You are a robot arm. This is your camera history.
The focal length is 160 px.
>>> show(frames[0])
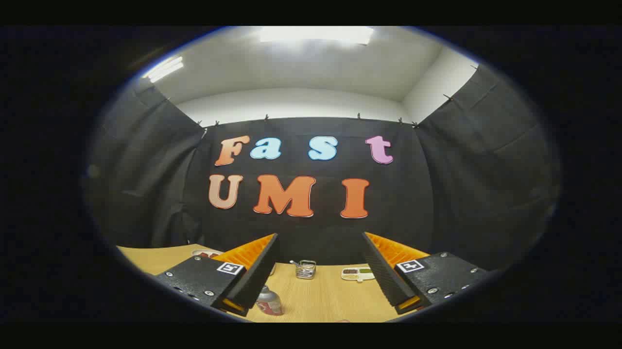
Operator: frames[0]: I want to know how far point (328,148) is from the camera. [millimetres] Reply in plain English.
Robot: Close to 1159 millimeters.
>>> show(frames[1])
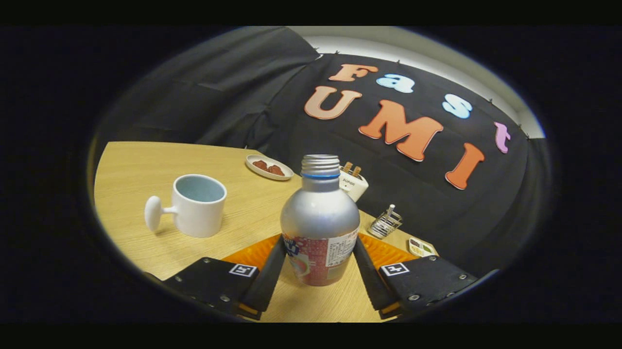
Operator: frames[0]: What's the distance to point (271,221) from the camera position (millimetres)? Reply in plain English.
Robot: Close to 995 millimeters.
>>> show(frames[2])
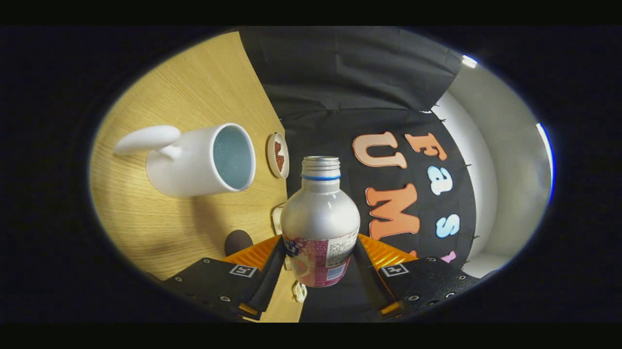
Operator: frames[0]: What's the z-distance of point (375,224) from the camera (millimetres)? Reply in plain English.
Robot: 979 millimeters from the camera.
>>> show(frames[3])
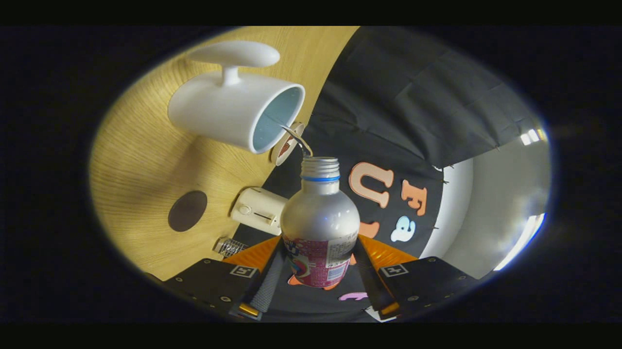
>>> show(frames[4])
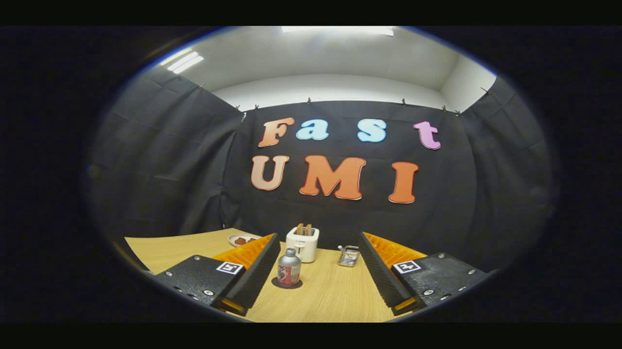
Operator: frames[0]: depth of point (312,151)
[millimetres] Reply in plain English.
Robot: It's roughly 1151 millimeters from the lens.
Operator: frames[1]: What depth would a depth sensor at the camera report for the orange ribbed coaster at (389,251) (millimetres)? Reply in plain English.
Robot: Looks like 100 millimeters.
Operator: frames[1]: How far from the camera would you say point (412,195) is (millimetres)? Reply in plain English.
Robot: The camera is 663 millimeters from point (412,195).
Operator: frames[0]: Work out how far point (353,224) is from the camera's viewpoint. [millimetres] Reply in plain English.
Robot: 982 millimeters, roughly.
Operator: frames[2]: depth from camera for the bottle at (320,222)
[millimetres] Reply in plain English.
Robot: The bottle at (320,222) sits about 100 millimeters away.
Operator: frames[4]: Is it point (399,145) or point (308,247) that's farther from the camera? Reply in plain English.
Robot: Point (399,145), it's more distant.
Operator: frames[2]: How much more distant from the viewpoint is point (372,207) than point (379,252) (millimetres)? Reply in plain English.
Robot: My estimate is 658 millimeters.
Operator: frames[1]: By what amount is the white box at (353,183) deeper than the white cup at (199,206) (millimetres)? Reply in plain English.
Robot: Close to 337 millimeters.
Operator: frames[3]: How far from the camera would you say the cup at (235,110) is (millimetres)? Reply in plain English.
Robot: Roughly 72 millimeters from the viewpoint.
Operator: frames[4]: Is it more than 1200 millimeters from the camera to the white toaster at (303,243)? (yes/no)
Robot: No
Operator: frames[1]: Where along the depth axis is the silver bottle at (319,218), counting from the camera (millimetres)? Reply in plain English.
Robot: Its depth is about 100 millimeters.
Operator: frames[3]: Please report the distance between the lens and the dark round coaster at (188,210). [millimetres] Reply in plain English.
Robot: 188 millimeters.
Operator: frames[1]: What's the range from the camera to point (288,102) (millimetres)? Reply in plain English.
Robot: Close to 827 millimeters.
